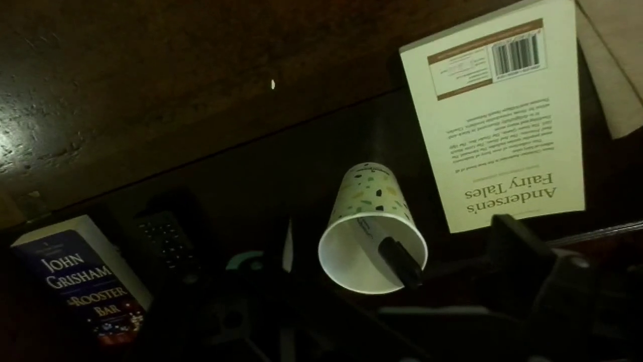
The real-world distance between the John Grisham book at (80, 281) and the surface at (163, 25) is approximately 13.4in.
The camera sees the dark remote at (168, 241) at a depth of 16.7in.
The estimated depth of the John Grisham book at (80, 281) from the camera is 18.5in.
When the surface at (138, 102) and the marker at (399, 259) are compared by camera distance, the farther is the surface at (138, 102).
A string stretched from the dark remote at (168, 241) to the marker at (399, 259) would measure 10.6in.
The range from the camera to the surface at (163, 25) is 13.3in.
